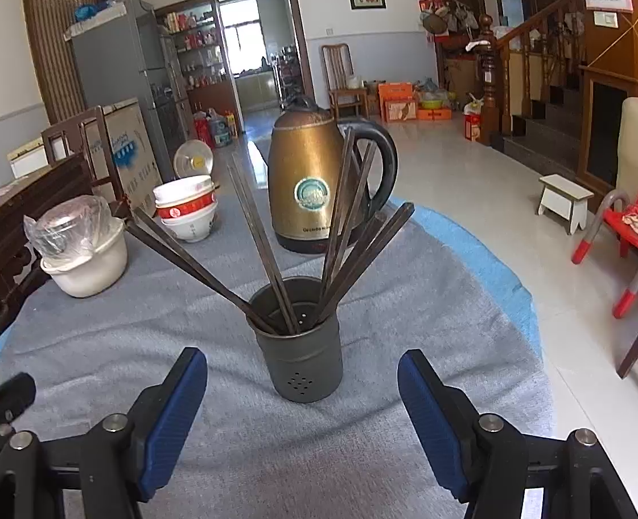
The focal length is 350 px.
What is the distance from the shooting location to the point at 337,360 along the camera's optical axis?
32.0 cm

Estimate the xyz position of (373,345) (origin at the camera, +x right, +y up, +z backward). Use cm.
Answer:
(6.0, -9.5, -37.7)

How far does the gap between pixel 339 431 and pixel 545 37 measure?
3.511 metres

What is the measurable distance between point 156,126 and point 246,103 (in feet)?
7.358

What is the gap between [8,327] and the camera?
488 mm

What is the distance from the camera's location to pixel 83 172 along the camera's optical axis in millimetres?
860

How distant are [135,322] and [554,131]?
113.37 inches

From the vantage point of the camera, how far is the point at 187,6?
334.2cm

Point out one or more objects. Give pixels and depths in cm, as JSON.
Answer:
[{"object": "bronze kettle", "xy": [322, 182], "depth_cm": 49.6}, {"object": "dark grey utensil cup", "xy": [299, 342], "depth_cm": 27.4}, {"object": "plastic-wrapped lid", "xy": [80, 250], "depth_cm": 47.7}]

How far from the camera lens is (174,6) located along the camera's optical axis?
3.302 metres

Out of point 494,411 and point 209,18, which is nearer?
point 494,411

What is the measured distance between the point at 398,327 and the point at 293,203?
238 mm

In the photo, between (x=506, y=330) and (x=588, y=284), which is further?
(x=588, y=284)

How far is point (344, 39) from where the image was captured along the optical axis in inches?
152.17

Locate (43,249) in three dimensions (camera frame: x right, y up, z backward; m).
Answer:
(-0.463, 0.017, -0.457)

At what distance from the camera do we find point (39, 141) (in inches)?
51.08

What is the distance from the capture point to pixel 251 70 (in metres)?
4.217

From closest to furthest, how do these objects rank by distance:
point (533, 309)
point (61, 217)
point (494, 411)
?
1. point (494, 411)
2. point (533, 309)
3. point (61, 217)
